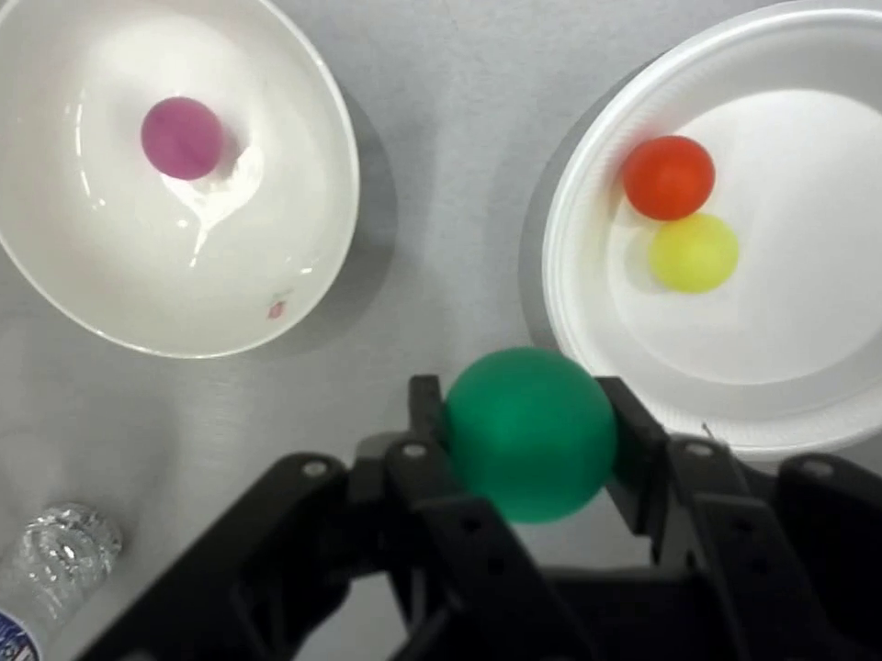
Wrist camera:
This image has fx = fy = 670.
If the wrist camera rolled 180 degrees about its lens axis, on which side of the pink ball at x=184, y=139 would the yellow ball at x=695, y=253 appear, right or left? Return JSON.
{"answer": "left"}
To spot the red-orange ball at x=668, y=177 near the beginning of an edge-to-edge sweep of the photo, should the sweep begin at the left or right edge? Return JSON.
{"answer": "right"}
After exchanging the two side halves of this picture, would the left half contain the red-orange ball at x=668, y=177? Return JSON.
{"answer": "yes"}
